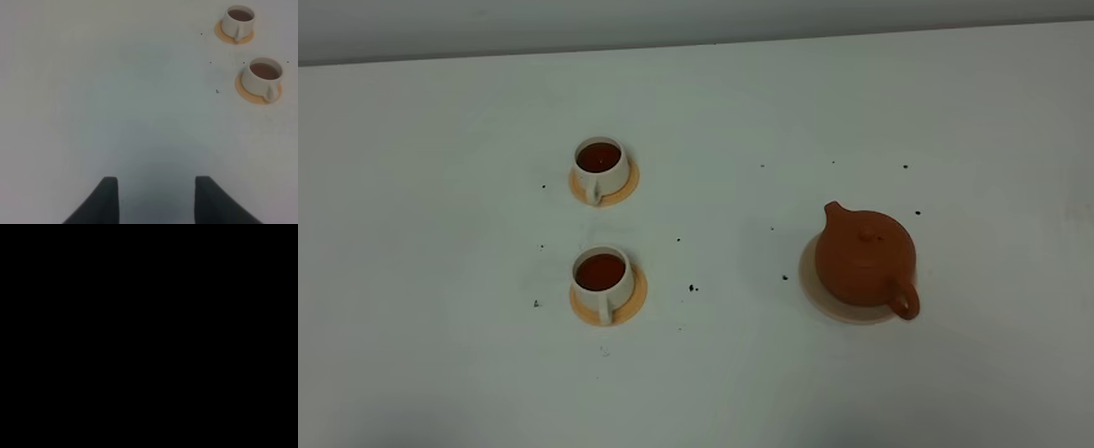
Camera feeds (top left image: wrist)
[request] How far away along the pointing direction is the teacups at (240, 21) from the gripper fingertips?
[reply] 14.1 in
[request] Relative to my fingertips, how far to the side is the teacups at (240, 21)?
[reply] 5.3 in to the right
